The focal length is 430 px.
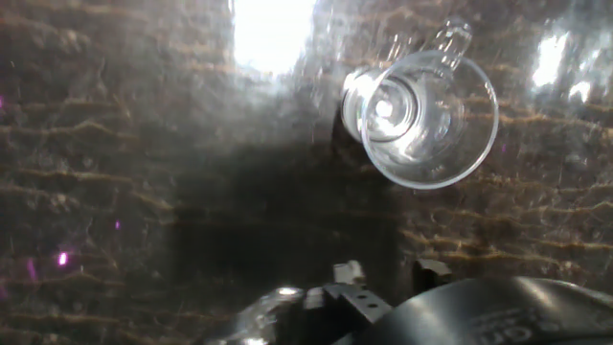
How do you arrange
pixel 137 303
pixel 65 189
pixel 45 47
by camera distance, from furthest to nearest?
pixel 137 303
pixel 65 189
pixel 45 47

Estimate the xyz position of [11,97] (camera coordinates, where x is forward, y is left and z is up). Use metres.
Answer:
(0.374, 0.260, 0.067)

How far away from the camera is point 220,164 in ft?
1.331

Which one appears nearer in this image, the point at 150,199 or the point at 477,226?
the point at 150,199

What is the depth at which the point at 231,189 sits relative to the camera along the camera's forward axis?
41.2 cm

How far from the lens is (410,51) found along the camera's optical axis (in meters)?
0.402

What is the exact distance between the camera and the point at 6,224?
397mm

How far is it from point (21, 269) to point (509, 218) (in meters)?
0.480

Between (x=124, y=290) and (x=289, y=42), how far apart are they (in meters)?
0.286

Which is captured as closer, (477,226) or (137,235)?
(137,235)

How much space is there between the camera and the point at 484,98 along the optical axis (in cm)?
29.3

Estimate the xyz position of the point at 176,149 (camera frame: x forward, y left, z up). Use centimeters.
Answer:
(39.8, 12.5, 2.4)

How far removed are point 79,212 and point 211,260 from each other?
0.418 feet

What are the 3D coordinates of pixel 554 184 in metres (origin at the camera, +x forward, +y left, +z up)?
(0.446, -0.247, -0.009)

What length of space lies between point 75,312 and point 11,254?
0.265 feet

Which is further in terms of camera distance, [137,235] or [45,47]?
[137,235]

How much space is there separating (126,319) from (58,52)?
0.844 feet

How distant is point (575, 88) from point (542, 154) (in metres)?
0.070

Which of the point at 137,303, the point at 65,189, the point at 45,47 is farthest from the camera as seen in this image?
the point at 137,303

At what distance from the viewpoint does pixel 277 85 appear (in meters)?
0.396

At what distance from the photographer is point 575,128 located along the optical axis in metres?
0.434

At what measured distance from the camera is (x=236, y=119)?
0.398 meters

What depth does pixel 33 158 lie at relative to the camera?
1.270ft
